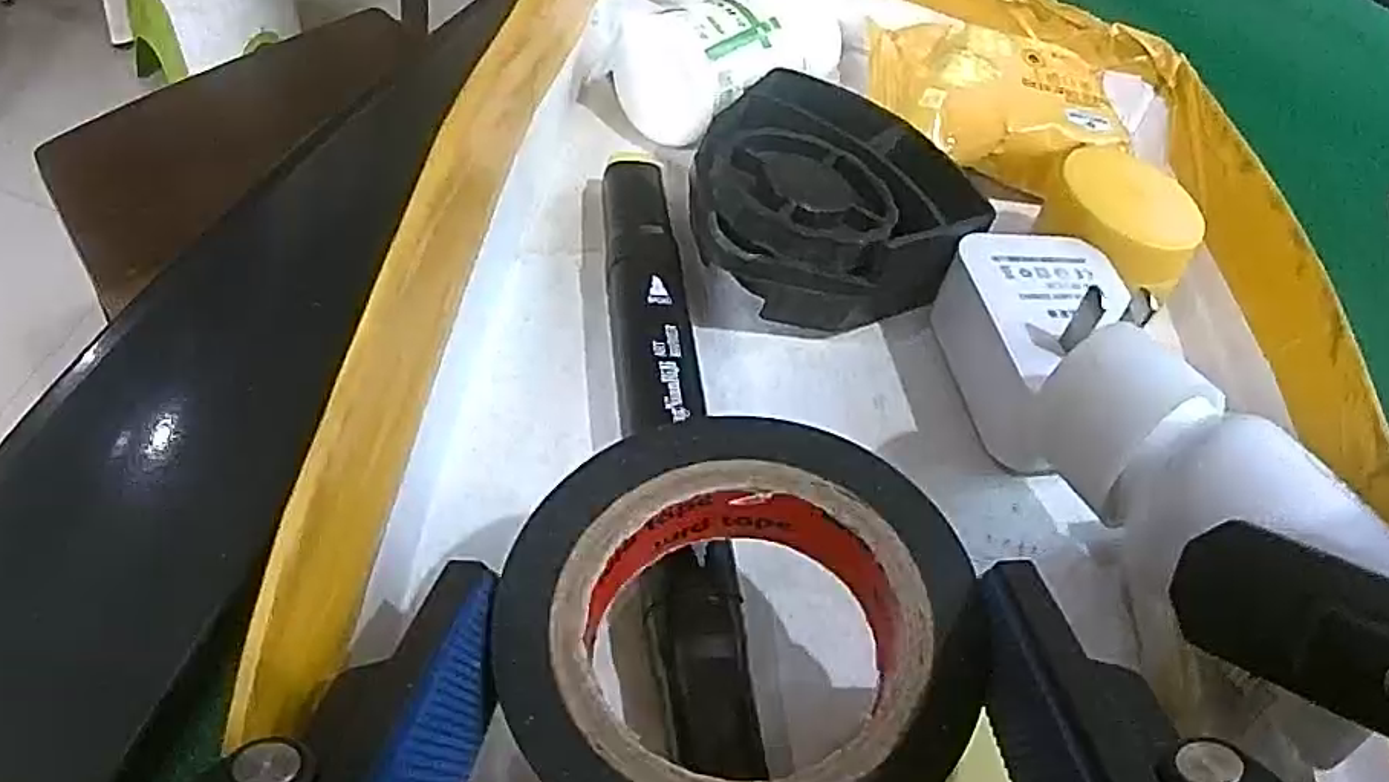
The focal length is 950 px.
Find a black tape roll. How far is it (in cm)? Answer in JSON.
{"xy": [739, 646], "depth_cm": 13.3}
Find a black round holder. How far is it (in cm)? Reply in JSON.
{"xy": [832, 216], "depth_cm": 18.4}
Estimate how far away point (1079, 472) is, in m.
0.147
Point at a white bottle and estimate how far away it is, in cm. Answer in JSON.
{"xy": [727, 65], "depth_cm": 20.8}
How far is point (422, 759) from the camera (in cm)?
8.4
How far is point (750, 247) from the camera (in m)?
0.179
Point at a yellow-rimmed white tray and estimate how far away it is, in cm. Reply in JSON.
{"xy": [358, 433], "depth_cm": 11.8}
